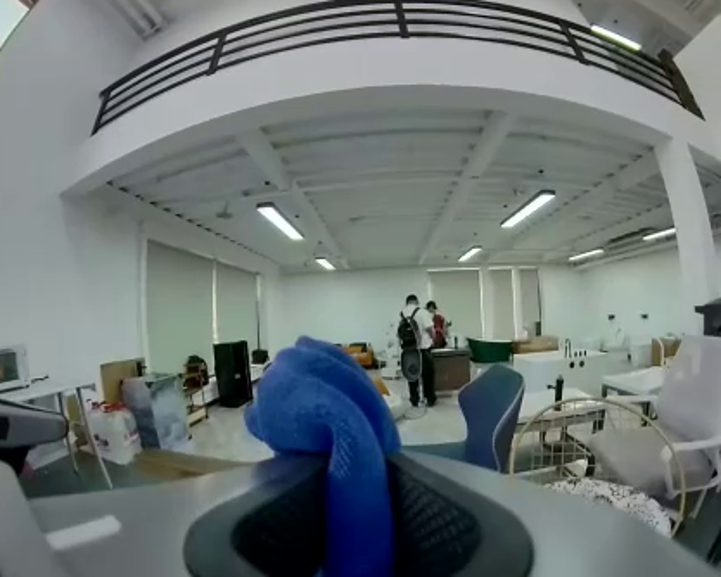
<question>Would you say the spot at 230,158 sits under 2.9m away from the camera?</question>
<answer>Yes</answer>
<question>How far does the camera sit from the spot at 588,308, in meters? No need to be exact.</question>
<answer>Approximately 4.59m</answer>
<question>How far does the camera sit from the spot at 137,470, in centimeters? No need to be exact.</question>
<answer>Approximately 138cm</answer>
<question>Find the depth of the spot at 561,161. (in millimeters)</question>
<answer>Approximately 2273mm</answer>
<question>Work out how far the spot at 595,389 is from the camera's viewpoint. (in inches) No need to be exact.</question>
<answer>Approximately 119in</answer>
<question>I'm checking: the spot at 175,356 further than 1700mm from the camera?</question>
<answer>Yes</answer>
